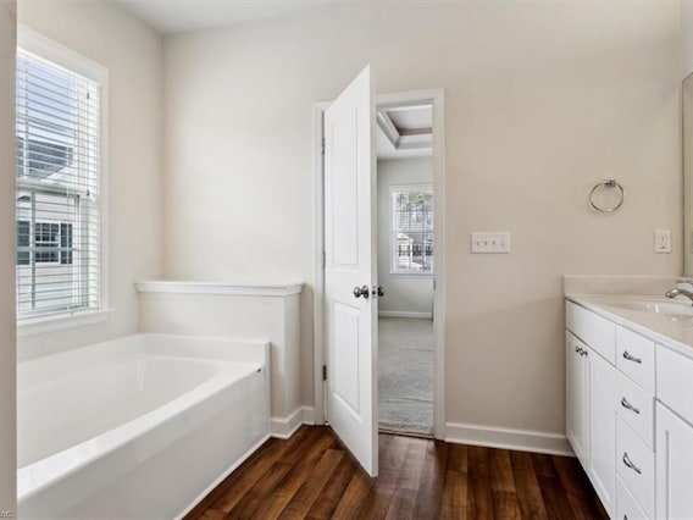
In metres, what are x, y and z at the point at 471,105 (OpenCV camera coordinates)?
(0.74, -0.91, 2.35)

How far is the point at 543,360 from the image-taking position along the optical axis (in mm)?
2258

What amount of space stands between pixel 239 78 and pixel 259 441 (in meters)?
2.38

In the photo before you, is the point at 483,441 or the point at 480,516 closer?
the point at 480,516

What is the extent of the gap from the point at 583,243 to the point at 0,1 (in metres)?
2.44

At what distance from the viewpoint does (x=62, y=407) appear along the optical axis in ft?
7.07

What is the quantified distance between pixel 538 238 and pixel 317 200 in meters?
1.36

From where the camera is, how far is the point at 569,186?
87.2 inches

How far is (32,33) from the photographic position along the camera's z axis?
2124 millimetres

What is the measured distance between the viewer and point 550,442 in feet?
7.28

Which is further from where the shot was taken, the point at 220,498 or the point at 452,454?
the point at 452,454

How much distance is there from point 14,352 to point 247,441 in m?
1.86

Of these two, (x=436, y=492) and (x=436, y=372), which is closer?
(x=436, y=492)

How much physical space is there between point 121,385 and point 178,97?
6.62ft

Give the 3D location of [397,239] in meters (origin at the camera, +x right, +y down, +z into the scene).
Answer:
(0.88, -0.35, 6.93)

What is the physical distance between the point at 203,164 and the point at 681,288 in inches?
118

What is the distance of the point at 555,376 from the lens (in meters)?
2.24

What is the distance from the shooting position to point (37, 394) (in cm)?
206

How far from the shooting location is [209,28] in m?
2.89

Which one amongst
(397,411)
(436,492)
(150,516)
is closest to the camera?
(150,516)

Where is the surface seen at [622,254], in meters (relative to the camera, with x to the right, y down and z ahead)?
(1.50, -0.03, 2.14)

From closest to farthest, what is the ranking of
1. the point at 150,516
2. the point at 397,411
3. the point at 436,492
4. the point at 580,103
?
1. the point at 150,516
2. the point at 436,492
3. the point at 580,103
4. the point at 397,411

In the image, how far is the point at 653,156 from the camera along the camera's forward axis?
6.88 feet
